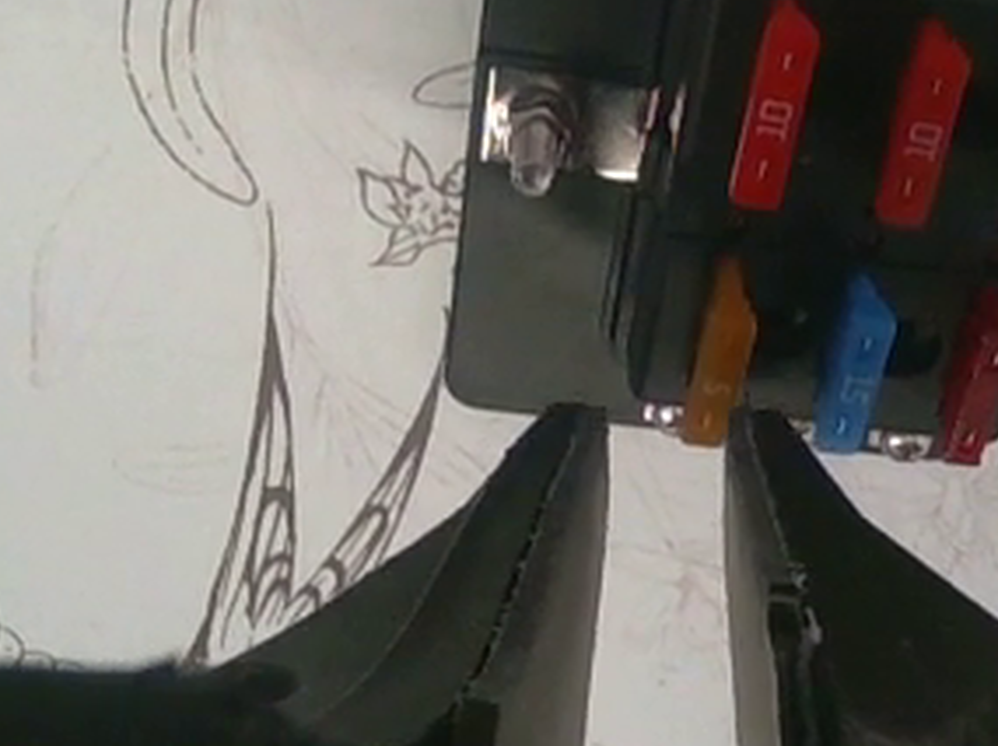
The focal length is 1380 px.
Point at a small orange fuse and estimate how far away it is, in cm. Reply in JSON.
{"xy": [730, 327], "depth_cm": 15.0}
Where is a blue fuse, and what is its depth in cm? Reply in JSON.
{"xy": [863, 337], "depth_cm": 15.0}
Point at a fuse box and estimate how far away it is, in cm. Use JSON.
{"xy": [817, 22], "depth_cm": 13.8}
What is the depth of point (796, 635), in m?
0.09
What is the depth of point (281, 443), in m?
0.19
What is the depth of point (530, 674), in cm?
8.3
